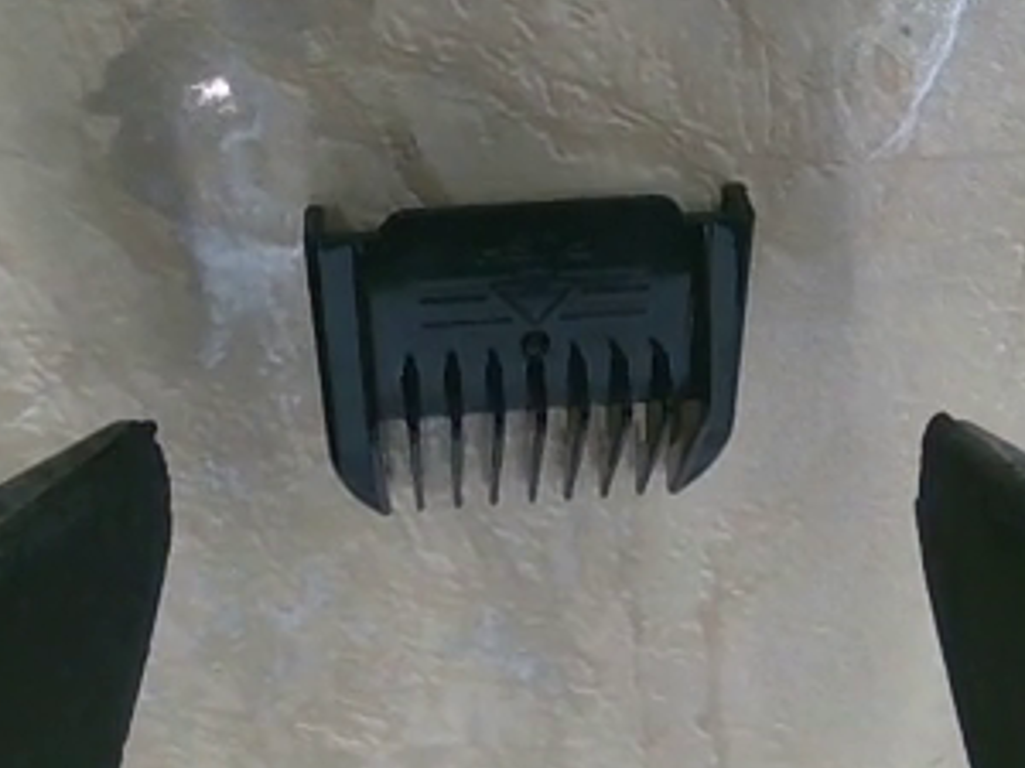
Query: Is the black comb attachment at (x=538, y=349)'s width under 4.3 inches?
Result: yes
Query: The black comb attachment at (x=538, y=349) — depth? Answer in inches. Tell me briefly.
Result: In this image, the depth of the black comb attachment at (x=538, y=349) is roughly 6.1 inches.
